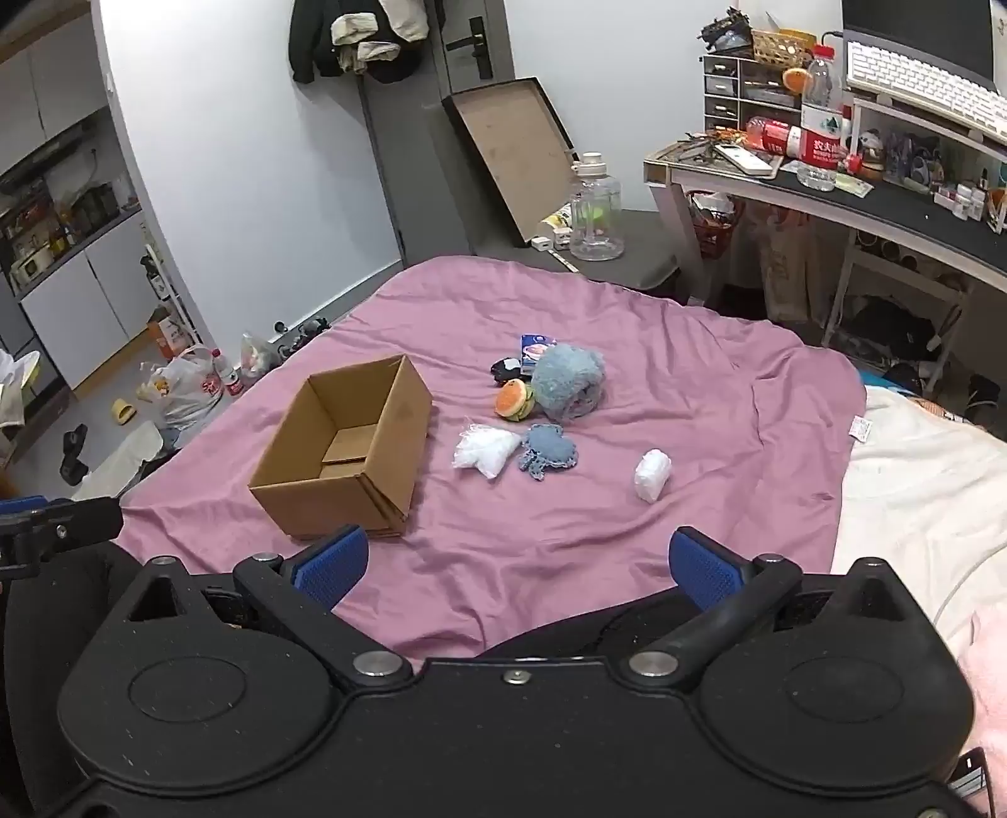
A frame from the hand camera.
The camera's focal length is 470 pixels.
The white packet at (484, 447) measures 5.8 centimetres across.
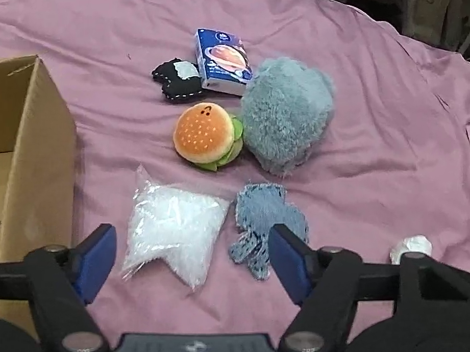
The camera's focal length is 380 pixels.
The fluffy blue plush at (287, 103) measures 6.5 centimetres across.
